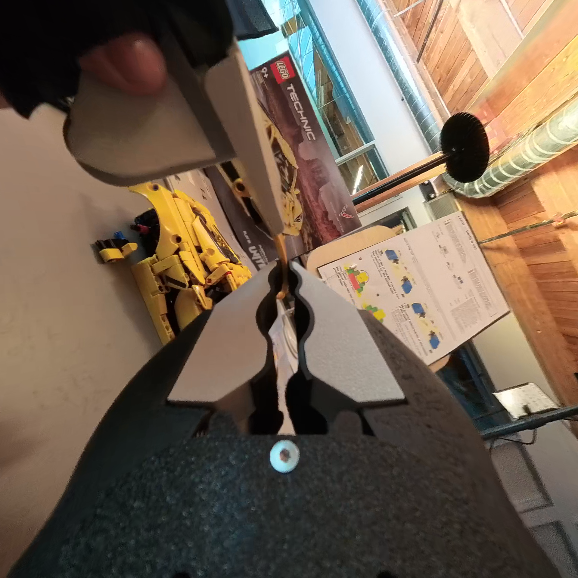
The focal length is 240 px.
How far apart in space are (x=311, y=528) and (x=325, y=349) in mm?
44

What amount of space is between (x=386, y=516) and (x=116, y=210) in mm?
266

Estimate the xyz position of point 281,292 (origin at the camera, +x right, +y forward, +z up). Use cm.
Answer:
(-0.4, 13.4, -0.2)

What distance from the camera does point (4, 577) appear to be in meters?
0.083

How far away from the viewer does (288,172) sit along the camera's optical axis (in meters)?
0.518

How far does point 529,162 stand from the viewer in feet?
6.261

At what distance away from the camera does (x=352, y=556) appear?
1.49 inches

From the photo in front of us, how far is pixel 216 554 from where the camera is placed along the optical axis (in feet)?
0.125

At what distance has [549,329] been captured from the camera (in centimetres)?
335.0

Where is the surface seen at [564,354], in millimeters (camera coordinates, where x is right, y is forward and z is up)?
(3756, 3312, -894)

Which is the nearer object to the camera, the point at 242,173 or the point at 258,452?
the point at 258,452

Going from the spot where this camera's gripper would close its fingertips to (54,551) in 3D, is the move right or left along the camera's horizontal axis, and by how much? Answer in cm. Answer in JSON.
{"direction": "left", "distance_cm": 3.9}

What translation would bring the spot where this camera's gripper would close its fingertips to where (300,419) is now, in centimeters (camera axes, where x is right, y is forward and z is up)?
(1.5, 15.3, -18.0)

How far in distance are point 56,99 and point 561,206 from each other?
351.4 cm

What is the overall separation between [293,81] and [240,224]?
308mm

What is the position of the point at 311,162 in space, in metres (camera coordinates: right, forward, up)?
(0.048, 0.515, 0.268)

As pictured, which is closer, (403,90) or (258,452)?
(258,452)

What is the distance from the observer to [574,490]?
3329 mm

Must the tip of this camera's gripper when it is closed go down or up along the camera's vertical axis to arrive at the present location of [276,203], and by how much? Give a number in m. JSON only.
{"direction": "up", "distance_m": 0.022}

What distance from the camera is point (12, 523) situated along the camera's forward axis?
90 mm

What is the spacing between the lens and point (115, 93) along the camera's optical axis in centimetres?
7.0

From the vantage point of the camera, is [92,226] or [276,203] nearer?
[276,203]

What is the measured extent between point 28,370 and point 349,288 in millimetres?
472

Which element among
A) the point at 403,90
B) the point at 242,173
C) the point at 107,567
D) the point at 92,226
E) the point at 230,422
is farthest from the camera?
the point at 403,90

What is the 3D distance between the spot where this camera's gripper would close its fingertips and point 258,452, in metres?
0.113

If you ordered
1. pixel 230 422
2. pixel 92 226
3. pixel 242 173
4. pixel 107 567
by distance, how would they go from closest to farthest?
pixel 107 567 → pixel 230 422 → pixel 242 173 → pixel 92 226

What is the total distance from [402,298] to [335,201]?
25.8 cm
